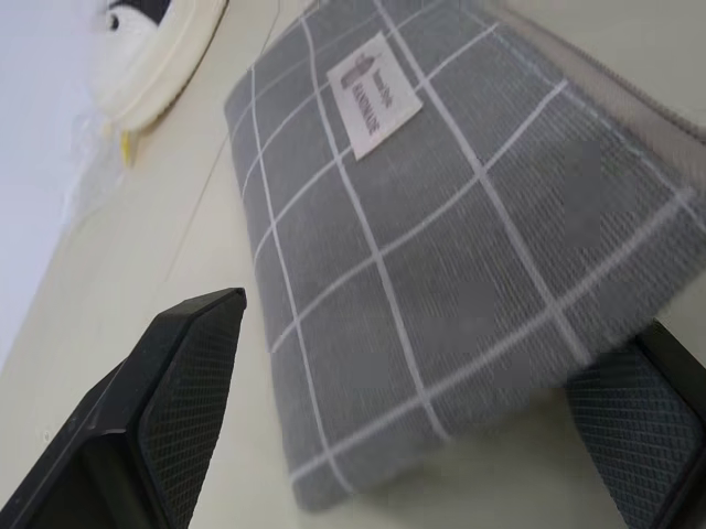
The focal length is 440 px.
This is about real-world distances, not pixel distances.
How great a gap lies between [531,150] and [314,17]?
0.146m

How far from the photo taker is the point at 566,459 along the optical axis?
80 millimetres

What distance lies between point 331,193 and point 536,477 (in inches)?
3.62

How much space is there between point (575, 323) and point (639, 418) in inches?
0.65

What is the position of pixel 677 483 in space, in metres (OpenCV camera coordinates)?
(0.046, 0.031, 0.062)

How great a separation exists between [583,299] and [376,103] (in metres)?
0.089

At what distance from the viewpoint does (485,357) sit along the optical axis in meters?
0.080

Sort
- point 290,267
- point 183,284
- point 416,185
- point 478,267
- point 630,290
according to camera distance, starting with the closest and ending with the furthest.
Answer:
1. point 630,290
2. point 478,267
3. point 416,185
4. point 290,267
5. point 183,284

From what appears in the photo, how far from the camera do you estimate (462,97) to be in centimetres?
10.8

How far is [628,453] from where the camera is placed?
0.223 feet

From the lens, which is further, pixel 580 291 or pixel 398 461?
pixel 398 461

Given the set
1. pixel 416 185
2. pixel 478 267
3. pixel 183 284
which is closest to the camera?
pixel 478 267

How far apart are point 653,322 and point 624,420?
16 millimetres

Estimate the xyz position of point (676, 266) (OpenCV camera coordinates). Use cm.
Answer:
(4.8, 0.0, 6.4)

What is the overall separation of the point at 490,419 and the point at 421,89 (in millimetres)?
88

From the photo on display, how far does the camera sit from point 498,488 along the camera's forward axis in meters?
0.087

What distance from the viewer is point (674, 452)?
6.0 cm

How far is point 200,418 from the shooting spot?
0.074 meters

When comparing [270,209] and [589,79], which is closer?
[589,79]

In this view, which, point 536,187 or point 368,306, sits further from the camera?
point 368,306

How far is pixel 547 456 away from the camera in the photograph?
82 mm

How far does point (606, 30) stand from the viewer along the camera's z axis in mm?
105

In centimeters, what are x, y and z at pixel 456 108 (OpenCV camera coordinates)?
(2.6, -4.0, 10.9)
